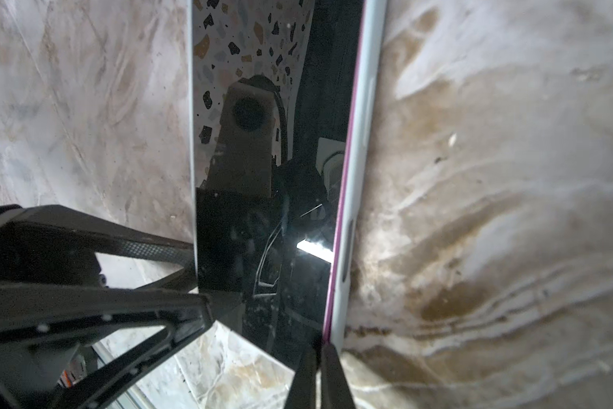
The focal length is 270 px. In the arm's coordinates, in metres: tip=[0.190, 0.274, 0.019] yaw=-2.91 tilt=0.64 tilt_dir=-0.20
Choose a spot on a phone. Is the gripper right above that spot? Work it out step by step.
Phone: at (286, 41)
Where the gripper would land: (335, 338)
Error right in the image: about -0.016 m
Error up in the image: about 0.100 m
Image right, in the arm's axes = (cos(yaw), sin(yaw)) = (cos(-2.91), sin(-2.91)) = (-0.973, -0.230)
Image up, in the arm's axes = (-sin(yaw), cos(yaw)) = (0.230, -0.973)
Move = error right * image right + error up * image up = -0.016 * (-0.973, -0.230) + 0.100 * (0.230, -0.973) = (0.039, -0.094) m
New position = tip + move = (0.190, 0.274) + (0.039, -0.094) = (0.229, 0.180) m
Length of the move = sqrt(0.039^2 + (-0.094)^2) = 0.102 m
Lined up (within 0.02 m)? 0.102 >= 0.02, so no
